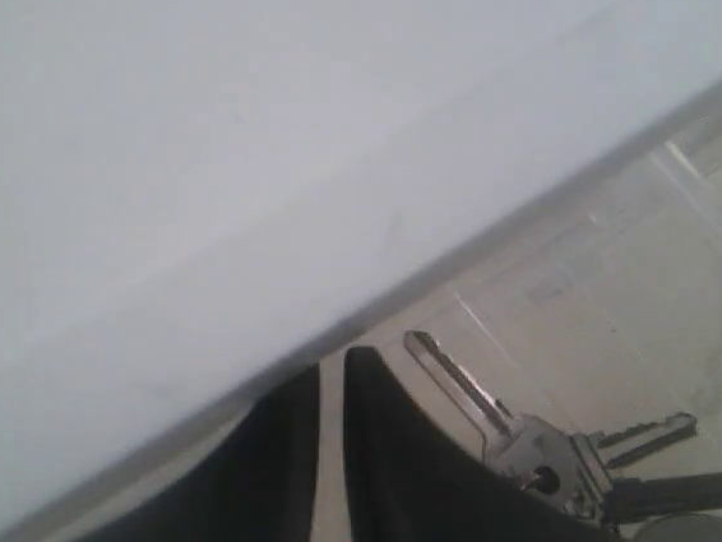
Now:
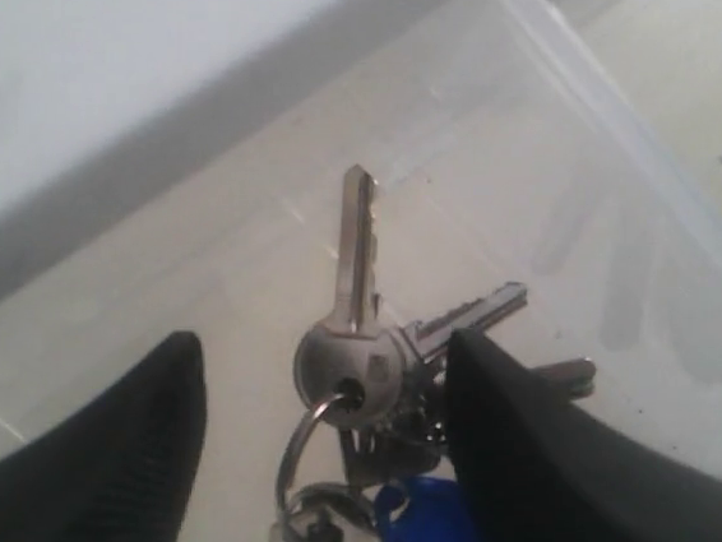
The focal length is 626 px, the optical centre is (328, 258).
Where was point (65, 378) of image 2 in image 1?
hidden
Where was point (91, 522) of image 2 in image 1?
on the gripper
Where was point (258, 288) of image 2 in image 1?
hidden
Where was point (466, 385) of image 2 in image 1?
on the gripper
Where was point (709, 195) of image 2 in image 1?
out of view
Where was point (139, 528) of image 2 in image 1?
on the gripper
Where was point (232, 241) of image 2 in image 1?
hidden
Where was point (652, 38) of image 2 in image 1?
out of view
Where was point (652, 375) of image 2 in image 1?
out of view
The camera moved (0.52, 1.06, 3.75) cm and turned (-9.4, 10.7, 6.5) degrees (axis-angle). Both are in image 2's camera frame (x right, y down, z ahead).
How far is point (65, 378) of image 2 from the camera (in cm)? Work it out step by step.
Match in image 1: hidden, so can't triangulate
Depth by eye: about 26.8 cm
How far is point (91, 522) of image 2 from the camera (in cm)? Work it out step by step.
Match in image 1: it moves with the camera, so can't triangulate
Depth by eye: about 7.7 cm
